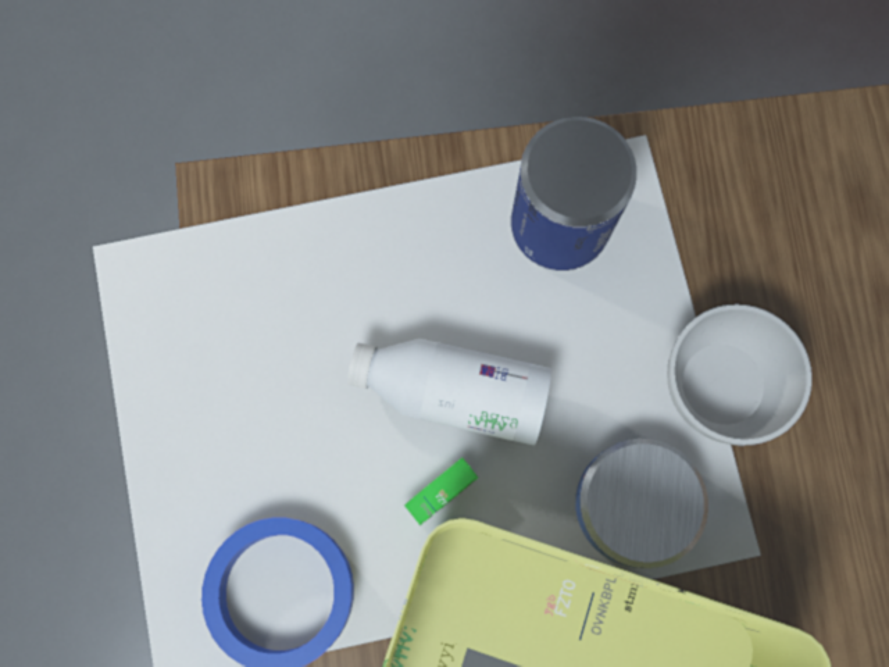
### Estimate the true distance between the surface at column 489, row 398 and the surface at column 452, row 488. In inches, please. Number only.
2.8

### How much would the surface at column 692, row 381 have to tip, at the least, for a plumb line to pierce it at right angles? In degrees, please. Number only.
0

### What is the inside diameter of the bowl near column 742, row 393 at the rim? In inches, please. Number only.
3.4

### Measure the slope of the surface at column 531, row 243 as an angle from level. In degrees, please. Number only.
90

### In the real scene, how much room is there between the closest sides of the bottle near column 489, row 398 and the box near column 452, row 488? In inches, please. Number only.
0.7

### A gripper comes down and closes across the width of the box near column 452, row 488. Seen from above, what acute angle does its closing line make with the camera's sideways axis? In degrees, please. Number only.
51

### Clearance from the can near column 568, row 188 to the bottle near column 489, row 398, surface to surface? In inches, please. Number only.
3.0

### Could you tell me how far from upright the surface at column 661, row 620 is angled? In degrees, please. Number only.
90

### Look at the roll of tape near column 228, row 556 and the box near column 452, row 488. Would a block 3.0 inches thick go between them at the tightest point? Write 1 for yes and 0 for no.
0

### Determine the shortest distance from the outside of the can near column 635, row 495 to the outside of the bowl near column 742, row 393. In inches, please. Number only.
0.7

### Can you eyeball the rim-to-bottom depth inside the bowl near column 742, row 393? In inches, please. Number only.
1.7

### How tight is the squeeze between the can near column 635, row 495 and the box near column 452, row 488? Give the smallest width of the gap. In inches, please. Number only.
2.7

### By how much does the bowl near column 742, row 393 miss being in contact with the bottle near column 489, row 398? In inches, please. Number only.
3.1

